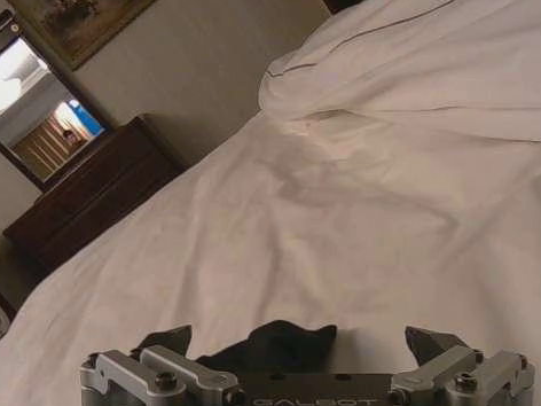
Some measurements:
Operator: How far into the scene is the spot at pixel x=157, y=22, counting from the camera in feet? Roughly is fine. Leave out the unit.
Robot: 10
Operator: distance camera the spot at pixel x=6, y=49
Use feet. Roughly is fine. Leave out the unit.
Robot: 10
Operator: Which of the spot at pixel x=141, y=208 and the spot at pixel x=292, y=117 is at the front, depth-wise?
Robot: spot at pixel x=292, y=117
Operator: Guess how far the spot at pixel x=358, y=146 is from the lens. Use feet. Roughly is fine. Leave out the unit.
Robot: 2
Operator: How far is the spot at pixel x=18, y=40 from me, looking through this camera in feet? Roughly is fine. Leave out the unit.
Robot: 10
